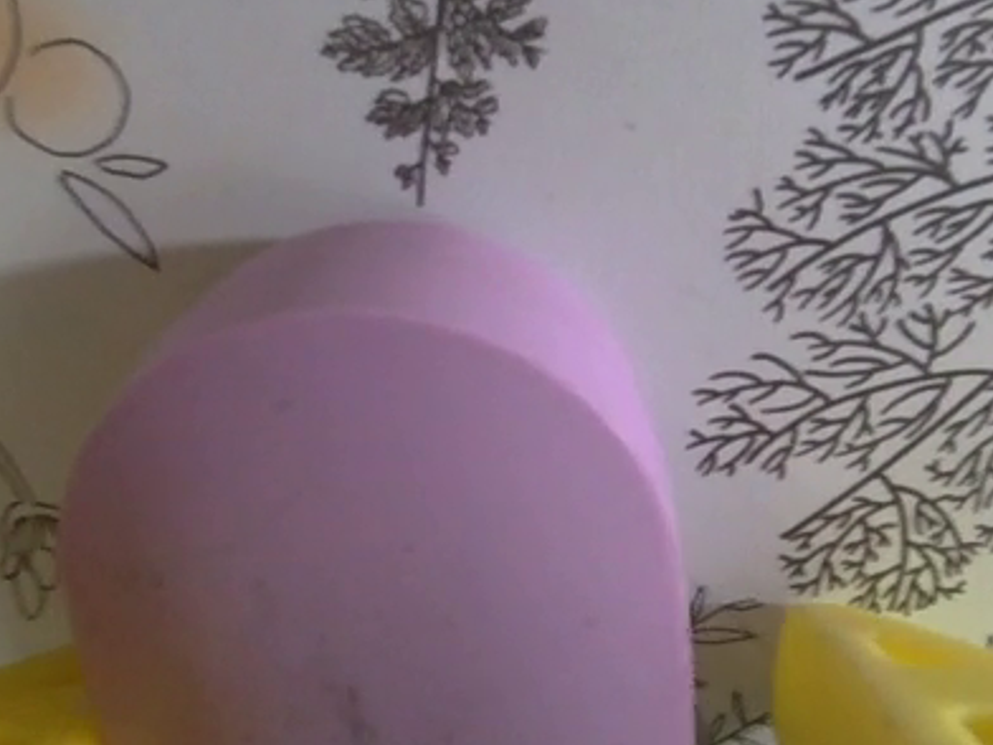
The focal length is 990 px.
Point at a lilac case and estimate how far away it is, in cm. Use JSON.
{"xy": [388, 576], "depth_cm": 5.6}
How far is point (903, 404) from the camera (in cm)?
8.2
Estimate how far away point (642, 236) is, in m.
0.077
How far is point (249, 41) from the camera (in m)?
0.073
